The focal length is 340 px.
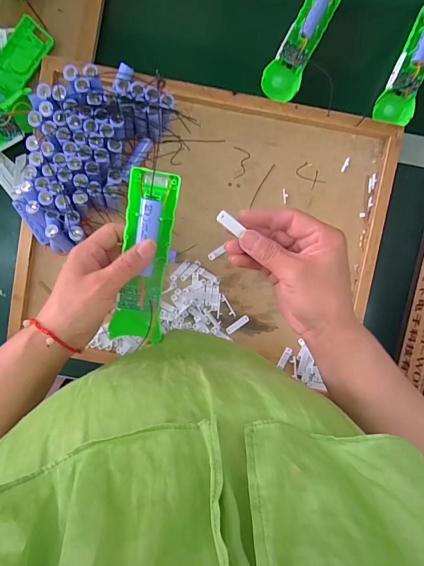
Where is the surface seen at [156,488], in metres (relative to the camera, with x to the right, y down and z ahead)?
(-0.029, 0.107, 0.165)

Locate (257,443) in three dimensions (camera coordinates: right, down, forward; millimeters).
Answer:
(28, 99, 202)

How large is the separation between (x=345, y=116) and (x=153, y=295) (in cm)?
39.1

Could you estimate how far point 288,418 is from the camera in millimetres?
227

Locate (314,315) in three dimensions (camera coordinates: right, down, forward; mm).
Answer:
(81, 27, 278)

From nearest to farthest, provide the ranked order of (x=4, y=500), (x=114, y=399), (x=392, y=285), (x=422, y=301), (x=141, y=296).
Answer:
(x=4, y=500) → (x=114, y=399) → (x=141, y=296) → (x=422, y=301) → (x=392, y=285)

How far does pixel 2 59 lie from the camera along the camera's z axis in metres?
0.477

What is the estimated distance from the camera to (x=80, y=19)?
506 millimetres

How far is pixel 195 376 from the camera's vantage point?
25.4 centimetres

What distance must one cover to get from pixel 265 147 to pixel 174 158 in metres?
0.132

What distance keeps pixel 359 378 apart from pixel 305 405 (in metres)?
0.072

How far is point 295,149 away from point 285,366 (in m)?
0.317

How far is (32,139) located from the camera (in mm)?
431

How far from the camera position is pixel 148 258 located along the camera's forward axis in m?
0.289

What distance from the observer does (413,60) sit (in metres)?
0.531

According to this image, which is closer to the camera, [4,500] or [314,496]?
[4,500]

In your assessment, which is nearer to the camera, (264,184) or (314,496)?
(314,496)

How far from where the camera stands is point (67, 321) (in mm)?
263

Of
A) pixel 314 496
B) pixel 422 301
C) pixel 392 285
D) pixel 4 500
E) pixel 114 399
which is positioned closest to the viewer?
pixel 4 500

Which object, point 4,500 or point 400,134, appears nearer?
point 4,500

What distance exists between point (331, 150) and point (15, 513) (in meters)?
0.555

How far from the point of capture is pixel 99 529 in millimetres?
139

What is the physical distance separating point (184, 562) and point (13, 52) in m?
0.611
